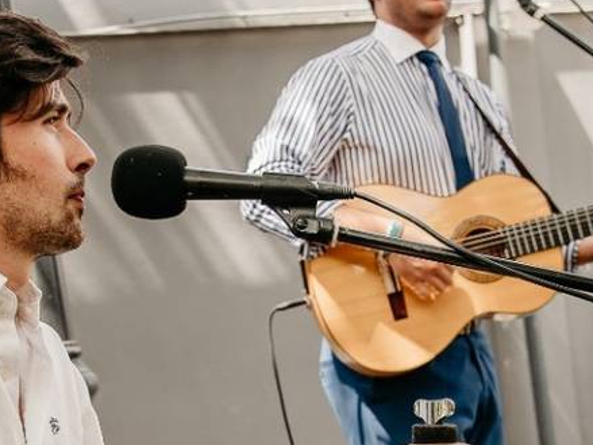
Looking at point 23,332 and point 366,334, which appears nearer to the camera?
point 23,332

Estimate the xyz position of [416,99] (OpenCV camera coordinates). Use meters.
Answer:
(0.33, -0.34, 3.43)

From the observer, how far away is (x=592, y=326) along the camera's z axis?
7.30 metres

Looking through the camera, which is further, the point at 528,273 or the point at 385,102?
the point at 385,102

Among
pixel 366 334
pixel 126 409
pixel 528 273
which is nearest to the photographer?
pixel 528 273

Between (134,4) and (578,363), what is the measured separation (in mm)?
3281

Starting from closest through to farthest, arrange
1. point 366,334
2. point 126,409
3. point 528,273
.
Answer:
point 528,273 → point 366,334 → point 126,409

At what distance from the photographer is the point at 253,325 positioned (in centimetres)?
644

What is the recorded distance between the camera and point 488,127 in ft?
11.9

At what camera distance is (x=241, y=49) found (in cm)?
652

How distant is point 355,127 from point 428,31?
0.38m

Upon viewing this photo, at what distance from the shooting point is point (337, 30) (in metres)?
6.77

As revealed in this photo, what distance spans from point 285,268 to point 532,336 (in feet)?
4.62

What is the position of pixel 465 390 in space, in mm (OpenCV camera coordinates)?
(433, 431, 3205)

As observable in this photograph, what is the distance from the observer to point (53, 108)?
197 cm

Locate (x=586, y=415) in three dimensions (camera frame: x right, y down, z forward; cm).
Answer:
(168, 112, 726)

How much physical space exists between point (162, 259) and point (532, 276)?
4.59 m

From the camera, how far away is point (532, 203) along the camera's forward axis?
3562mm

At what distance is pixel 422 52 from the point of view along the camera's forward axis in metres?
3.51

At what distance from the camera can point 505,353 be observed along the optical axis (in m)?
6.94

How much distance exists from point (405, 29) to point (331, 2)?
3.34 meters

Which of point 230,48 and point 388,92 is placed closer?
point 388,92

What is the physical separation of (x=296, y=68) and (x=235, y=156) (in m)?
0.59
